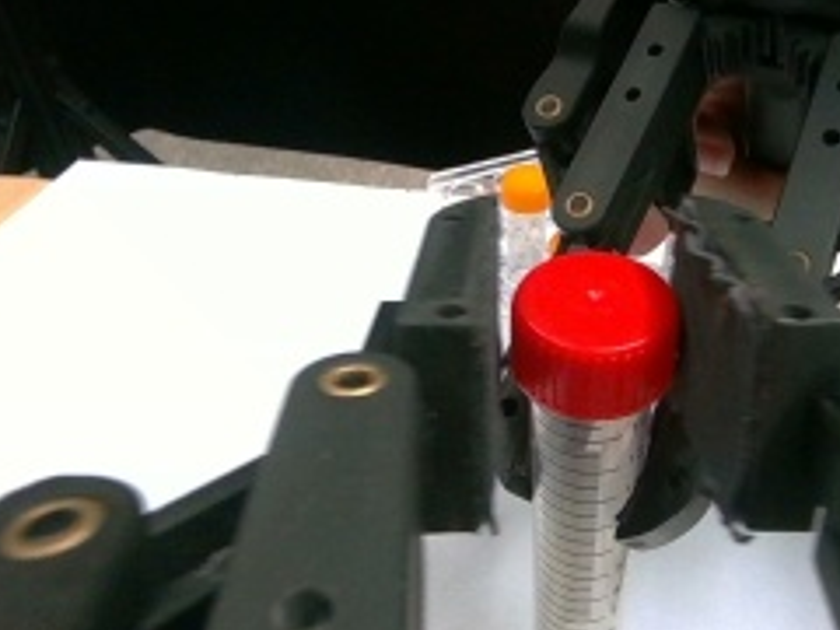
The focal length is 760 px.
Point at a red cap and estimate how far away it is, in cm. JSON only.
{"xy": [593, 355], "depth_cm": 8.3}
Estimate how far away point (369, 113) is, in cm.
123.5
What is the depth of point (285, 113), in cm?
127.2
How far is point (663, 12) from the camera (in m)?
0.152
